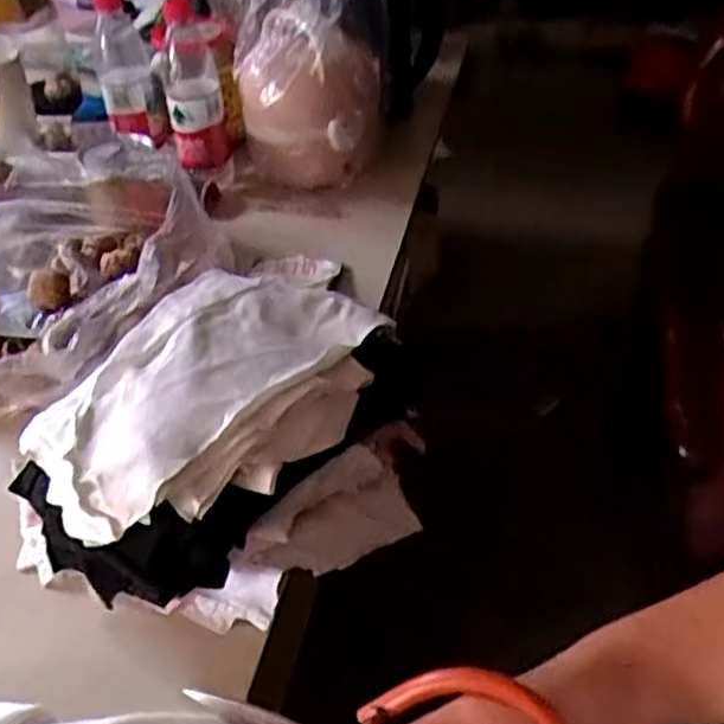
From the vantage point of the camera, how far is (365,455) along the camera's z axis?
56.5cm

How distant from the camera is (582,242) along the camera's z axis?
1.53 m

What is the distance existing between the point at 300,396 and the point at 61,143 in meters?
0.67

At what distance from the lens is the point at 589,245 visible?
153.6 centimetres

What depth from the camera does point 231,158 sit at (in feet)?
3.08

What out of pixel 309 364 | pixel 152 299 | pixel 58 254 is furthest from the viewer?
pixel 58 254

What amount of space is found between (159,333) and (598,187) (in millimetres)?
1046

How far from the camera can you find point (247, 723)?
1.338 feet

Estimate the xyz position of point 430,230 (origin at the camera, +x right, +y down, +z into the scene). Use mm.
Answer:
(132, -253, 1519)

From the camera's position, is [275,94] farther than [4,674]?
Yes

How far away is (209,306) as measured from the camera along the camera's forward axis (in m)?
0.59

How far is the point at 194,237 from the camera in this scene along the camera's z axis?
734 mm

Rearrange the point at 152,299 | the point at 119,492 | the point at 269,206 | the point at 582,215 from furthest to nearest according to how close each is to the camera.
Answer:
the point at 582,215, the point at 269,206, the point at 152,299, the point at 119,492

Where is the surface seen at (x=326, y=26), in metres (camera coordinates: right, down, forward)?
(-0.036, -0.343, 0.799)

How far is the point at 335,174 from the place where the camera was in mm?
882

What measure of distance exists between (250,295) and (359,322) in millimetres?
85

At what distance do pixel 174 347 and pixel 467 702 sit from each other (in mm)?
307

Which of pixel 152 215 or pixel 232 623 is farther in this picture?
pixel 152 215

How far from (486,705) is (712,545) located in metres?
0.50

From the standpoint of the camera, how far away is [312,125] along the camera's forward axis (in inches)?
33.05

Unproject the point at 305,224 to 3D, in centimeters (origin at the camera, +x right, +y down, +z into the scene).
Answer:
(-6.4, -15.4, 88.0)

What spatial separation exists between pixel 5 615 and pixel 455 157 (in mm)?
1266

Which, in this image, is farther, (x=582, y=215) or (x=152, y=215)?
(x=582, y=215)
